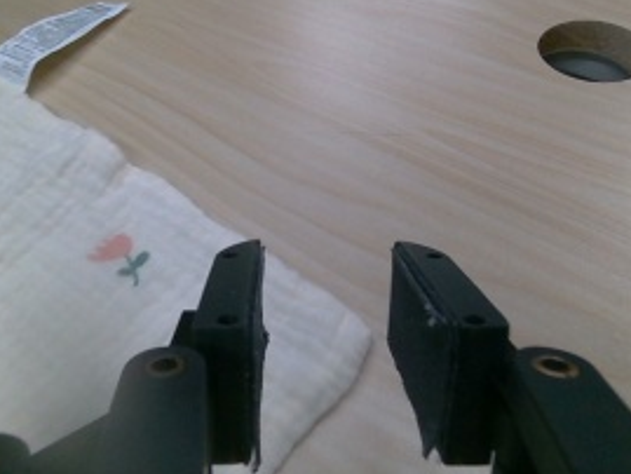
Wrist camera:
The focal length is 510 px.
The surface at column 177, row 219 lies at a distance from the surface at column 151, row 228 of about 1.1 cm.
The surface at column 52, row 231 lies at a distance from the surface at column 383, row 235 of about 13.5 cm.
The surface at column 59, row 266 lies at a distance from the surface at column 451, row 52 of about 20.7 cm.
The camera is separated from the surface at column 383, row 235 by 19.5 cm.
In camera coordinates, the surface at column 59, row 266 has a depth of 19.4 cm.
